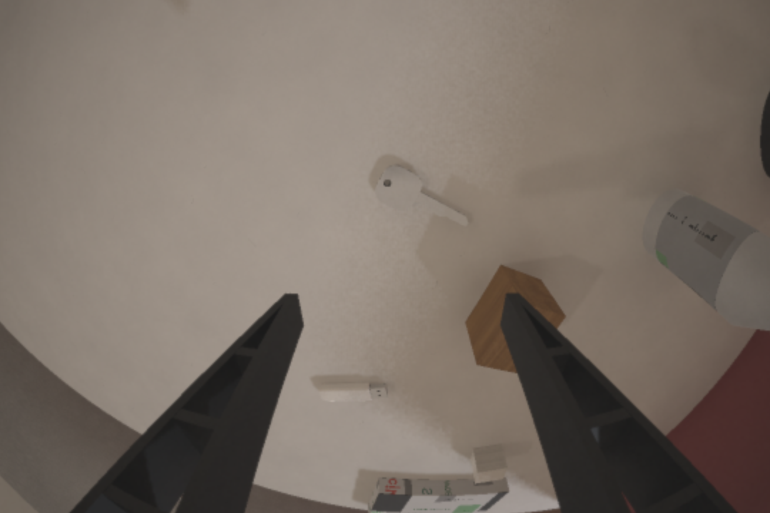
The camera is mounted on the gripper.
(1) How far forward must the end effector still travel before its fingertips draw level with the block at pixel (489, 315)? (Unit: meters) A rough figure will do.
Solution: about 0.07 meters
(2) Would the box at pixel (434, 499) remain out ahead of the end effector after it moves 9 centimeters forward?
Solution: nope
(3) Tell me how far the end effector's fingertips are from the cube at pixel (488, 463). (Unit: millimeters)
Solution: about 265 millimeters
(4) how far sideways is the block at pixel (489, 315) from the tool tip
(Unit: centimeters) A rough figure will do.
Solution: right by 5 centimeters
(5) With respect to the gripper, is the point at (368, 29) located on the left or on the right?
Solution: left
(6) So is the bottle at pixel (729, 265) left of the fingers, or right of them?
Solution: right
